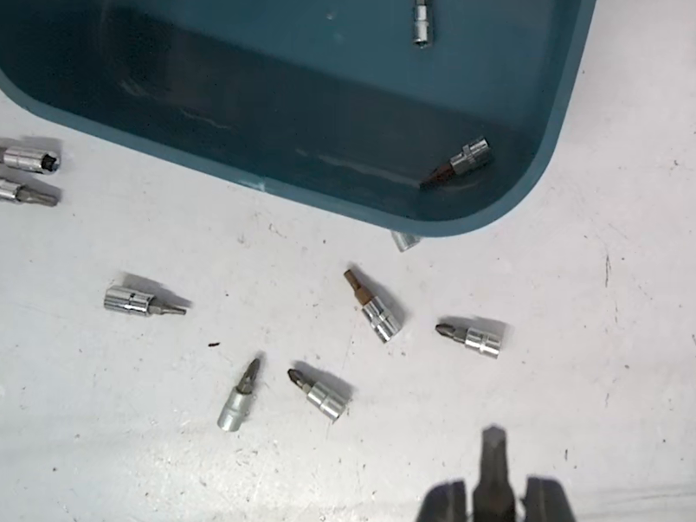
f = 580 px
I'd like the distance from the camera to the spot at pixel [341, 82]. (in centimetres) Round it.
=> 29 centimetres
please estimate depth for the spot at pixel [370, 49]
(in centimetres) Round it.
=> 29 centimetres
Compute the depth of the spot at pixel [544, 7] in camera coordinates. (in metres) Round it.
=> 0.26 metres
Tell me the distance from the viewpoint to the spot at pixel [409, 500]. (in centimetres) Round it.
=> 30 centimetres
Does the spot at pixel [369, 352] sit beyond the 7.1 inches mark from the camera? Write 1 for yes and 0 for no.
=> 1
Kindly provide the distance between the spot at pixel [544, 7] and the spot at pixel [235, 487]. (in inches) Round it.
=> 11 inches
